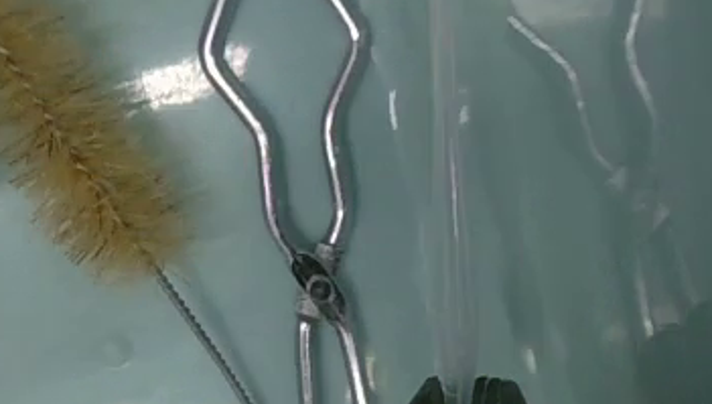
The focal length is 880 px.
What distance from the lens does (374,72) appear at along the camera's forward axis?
203mm

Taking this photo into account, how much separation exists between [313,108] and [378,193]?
2.4 centimetres

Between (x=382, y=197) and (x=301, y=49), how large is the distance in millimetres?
37

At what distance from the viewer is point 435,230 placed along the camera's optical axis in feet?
0.69

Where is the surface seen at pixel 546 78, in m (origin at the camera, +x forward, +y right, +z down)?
(0.209, 0.046, -0.030)

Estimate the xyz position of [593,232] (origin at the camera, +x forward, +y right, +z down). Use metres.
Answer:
(0.215, 0.060, 0.007)

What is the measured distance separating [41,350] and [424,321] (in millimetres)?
88

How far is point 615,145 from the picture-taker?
0.695 ft

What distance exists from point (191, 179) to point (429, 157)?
53 mm

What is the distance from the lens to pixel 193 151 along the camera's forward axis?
20.5 centimetres

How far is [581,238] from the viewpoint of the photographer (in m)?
0.21

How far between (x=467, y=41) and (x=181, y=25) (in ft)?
0.20

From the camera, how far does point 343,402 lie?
0.22 metres

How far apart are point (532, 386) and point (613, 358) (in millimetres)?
23

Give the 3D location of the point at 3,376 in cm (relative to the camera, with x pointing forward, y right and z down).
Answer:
(21.4, -7.9, 4.0)

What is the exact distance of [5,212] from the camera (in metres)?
0.21

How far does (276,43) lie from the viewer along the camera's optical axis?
201 mm

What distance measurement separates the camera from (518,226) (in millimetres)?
214
